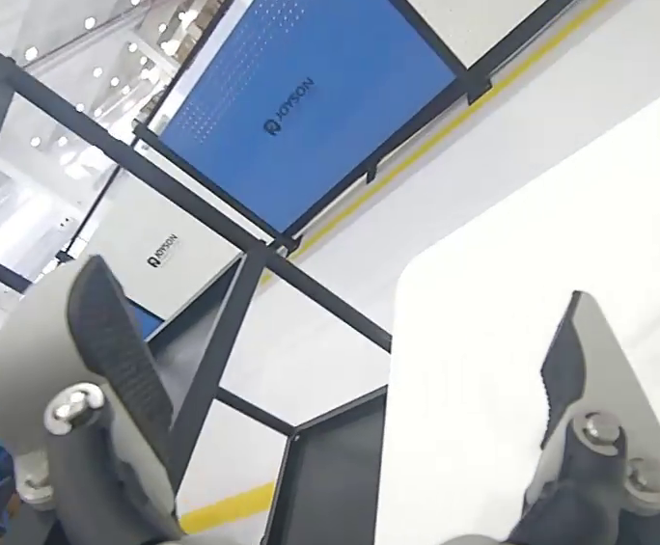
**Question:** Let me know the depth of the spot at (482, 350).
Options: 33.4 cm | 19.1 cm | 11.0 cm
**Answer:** 33.4 cm

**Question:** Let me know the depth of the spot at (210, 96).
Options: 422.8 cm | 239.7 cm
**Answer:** 239.7 cm

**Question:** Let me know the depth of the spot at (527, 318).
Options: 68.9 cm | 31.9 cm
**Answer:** 31.9 cm

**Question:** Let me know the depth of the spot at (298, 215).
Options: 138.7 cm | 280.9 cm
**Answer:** 280.9 cm

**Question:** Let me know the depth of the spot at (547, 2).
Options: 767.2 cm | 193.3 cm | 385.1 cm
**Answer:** 193.3 cm

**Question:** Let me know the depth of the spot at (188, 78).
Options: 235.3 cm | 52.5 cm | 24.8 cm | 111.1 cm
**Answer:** 235.3 cm

